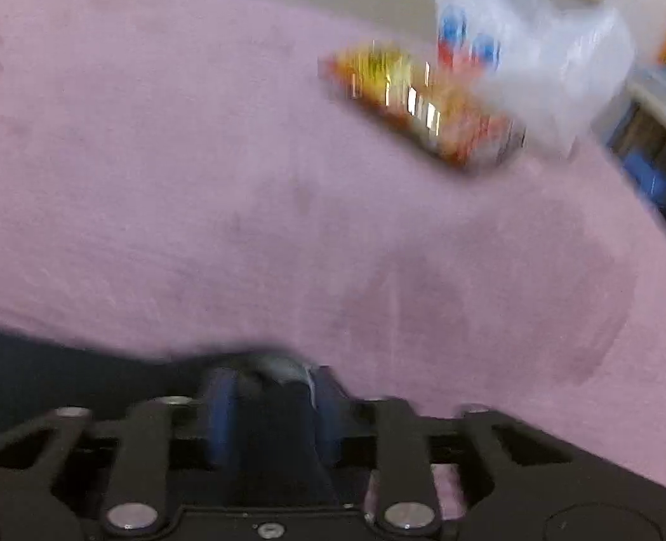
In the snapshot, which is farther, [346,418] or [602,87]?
[602,87]

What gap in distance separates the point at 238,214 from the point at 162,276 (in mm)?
90

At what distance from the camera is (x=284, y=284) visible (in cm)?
31.5

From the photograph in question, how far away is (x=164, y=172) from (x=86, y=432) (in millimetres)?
327

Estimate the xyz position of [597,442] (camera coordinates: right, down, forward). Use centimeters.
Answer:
(19.8, 12.5, 29.2)

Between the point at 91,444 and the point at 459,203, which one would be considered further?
the point at 459,203

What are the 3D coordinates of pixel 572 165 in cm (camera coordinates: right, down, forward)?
(42.4, -17.8, 73.8)

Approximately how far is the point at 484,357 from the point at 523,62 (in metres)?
0.604

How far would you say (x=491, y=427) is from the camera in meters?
0.084

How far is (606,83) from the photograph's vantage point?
2.262ft

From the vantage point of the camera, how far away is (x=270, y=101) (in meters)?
0.527

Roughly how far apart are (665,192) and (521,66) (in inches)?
49.54

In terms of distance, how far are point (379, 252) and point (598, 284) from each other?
0.272 meters

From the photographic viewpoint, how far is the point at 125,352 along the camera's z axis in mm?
238

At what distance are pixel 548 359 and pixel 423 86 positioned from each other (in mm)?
372

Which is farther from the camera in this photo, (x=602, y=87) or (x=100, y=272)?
(x=602, y=87)

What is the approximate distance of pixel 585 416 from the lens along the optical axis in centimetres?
30.8

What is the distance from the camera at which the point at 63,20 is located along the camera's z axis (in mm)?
596

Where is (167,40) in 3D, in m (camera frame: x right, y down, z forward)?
(-0.236, -0.341, 0.606)

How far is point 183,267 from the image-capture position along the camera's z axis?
11.71 inches

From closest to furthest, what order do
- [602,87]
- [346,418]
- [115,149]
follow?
[346,418]
[115,149]
[602,87]

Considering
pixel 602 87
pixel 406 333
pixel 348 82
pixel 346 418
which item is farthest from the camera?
pixel 602 87

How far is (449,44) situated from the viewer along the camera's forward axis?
77.4 centimetres
